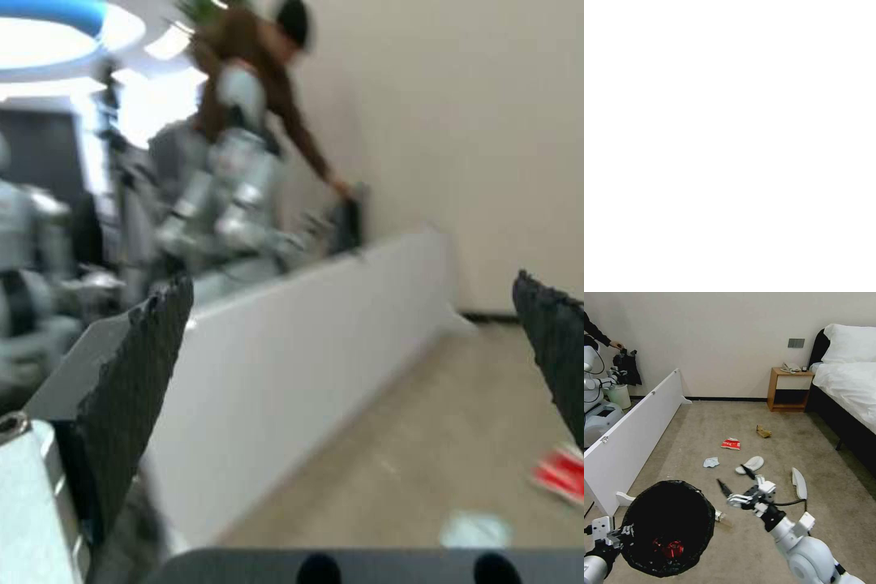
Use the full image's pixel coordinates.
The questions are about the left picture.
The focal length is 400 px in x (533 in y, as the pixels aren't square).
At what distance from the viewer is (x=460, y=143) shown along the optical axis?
1.888 metres

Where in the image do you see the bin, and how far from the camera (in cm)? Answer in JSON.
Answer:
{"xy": [354, 307], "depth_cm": 134.6}

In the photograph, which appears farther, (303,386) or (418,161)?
(418,161)

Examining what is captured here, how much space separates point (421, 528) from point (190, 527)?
509 mm

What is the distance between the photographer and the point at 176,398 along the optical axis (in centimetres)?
85.9

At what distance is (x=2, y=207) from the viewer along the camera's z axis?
236.8 centimetres

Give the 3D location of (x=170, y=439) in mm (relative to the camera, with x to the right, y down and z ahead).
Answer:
(-251, 230, 843)

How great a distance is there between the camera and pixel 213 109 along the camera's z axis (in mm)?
1855

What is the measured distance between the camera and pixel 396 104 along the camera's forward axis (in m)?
2.077

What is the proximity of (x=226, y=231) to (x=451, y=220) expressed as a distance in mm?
1158

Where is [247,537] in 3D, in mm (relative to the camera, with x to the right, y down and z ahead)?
(-102, 435, 941)

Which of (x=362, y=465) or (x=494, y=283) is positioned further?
(x=494, y=283)

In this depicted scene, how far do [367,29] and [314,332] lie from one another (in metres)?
1.512

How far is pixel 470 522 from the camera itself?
32.51 inches

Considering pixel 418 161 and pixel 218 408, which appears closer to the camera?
pixel 218 408

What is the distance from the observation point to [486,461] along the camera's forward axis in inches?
40.19

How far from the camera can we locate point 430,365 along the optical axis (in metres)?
1.620

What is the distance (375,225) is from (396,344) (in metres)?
0.865
